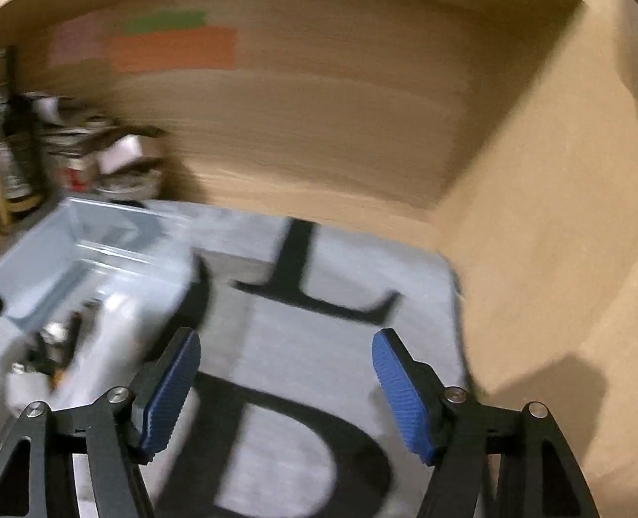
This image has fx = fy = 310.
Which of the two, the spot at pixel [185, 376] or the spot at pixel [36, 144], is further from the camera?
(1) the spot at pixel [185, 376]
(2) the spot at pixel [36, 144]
2
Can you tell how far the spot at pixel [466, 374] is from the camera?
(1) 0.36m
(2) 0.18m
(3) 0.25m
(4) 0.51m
3
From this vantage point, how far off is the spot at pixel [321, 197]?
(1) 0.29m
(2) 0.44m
2
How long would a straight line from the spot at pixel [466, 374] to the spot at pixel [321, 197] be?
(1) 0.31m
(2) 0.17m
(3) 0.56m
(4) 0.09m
1
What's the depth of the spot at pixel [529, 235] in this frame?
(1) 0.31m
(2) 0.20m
2
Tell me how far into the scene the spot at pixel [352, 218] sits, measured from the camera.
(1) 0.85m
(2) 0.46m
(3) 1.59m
2
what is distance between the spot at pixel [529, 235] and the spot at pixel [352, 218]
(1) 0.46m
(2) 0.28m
2
